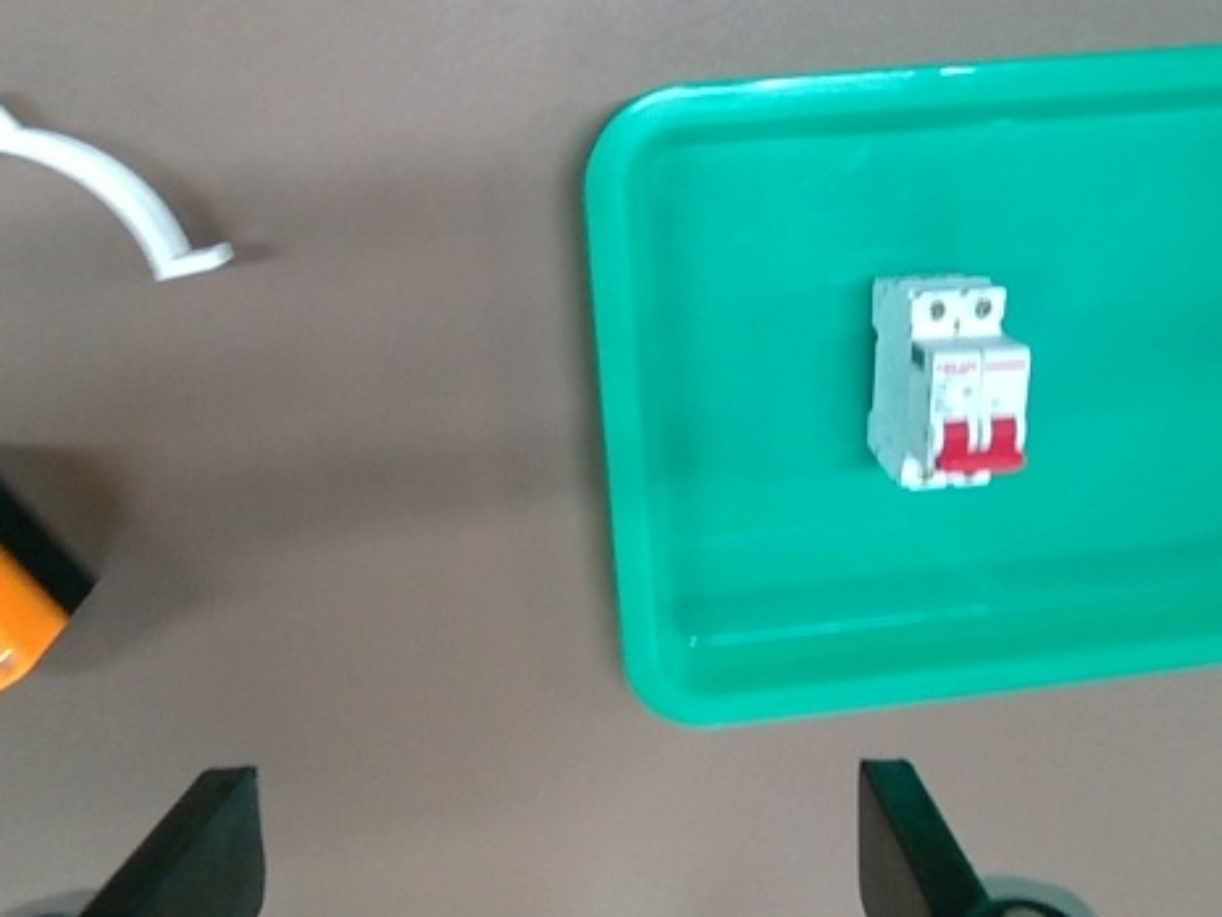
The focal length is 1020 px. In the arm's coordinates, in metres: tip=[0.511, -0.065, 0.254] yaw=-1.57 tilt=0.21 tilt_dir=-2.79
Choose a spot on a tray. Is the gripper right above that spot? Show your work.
Tray: at (726, 537)
Spot straight below the gripper: (544, 365)
Gap right in the image ≈ 0.074 m
Gap up in the image ≈ -0.079 m
Image right, in the arm's axes = (cos(yaw), sin(yaw)) = (cos(-1.57), sin(-1.57)) = (0.001, -1.000)
Image up, in the arm's axes = (-sin(yaw), cos(yaw)) = (1.000, 0.001)
Move = gap right × image right + gap up × image up = 0.074 × (0.001, -1.000) + (-0.079) × (1.000, 0.001) = (-0.079, -0.074) m
New position = tip + move = (0.511, -0.065) + (-0.079, -0.074) = (0.432, -0.139) m
Length of the move = √((-0.079)² + (-0.074)²) = 0.108 m
Lined up (within 0.02 m)? 0.108 ≥ 0.02, so no
